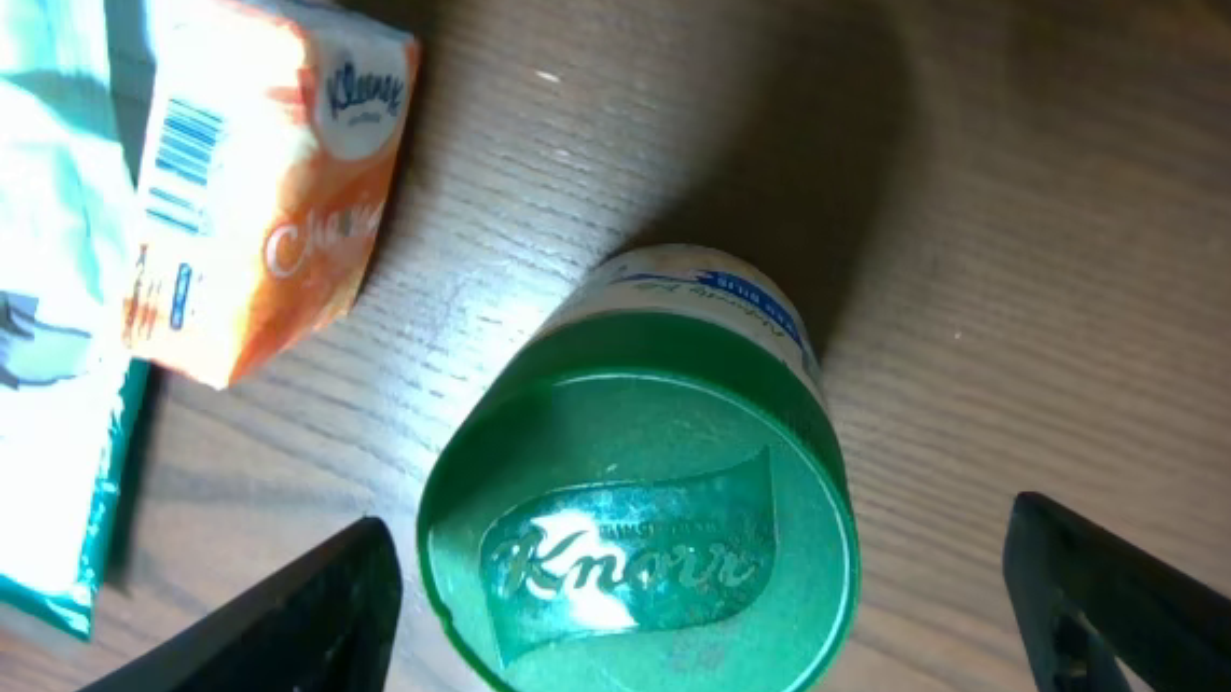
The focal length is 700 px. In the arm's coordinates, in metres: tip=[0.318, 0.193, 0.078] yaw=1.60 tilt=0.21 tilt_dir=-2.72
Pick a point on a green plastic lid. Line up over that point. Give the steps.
Green plastic lid: pixel (639, 537)
Going straight down, the gripper lands at: (685, 546)
Error right in the picture: about -0.007 m
Error up in the picture: about 0.001 m
Picture right, in the arm's axes = (cos(yaw), sin(yaw)) = (cos(1.60), sin(1.60)) = (-0.029, 1.000)
Picture up, in the arm's axes = (-sin(yaw), cos(yaw)) = (-1.000, -0.029)
Move = error right * picture right + error up * picture up = -0.007 * (-0.029, 1.000) + 0.001 * (-1.000, -0.029) = (-0.001, -0.007) m
Target = tip + move = (0.318, 0.193) + (-0.001, -0.007) = (0.317, 0.186) m
Length of the move = sqrt((-0.001)^2 + (-0.007)^2) = 0.007 m
Lined up before the move (within 0.02 m)? 0.007 < 0.02, so yes
